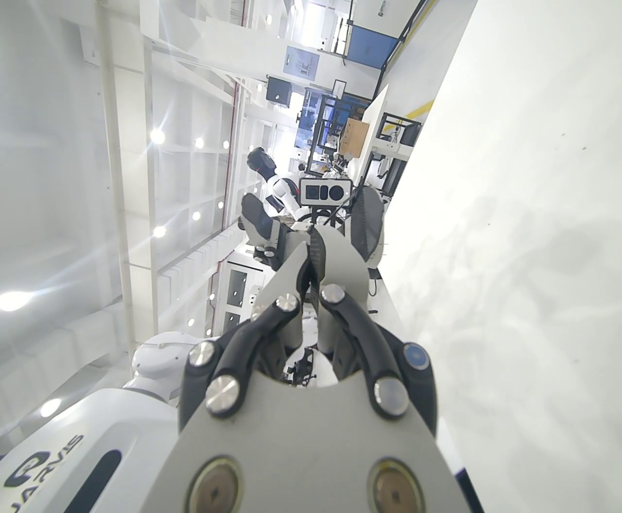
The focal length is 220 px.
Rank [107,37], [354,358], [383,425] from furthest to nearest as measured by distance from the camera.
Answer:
1. [107,37]
2. [354,358]
3. [383,425]

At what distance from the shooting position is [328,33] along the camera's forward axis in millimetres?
4273

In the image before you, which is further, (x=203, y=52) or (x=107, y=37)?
(x=203, y=52)

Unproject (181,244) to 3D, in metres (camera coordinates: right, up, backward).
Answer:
(-2.716, -0.083, -4.017)

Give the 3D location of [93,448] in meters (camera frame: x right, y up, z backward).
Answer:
(-0.306, -0.273, -0.279)

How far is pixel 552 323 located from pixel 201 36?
15.348ft

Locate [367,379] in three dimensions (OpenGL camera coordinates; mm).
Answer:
(11, -40, -61)

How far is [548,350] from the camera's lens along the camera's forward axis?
0.161 metres

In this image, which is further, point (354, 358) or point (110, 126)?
point (110, 126)

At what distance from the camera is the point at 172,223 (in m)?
3.720

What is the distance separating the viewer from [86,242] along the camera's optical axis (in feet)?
9.111

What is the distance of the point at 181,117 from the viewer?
338.6cm

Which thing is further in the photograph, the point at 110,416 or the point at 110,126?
the point at 110,126

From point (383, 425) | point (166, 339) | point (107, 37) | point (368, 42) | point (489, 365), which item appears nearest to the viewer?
point (383, 425)

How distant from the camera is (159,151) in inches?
124.19

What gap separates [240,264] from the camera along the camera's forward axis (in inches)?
195.57

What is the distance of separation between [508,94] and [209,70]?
15.790 ft

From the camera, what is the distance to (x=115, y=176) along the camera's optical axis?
106.10 inches

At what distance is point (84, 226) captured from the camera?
2717 millimetres

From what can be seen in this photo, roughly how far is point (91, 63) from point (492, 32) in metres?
3.867

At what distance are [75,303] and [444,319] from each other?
439.2cm

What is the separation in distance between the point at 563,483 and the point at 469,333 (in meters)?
0.114

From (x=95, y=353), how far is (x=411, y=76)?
19.749 feet
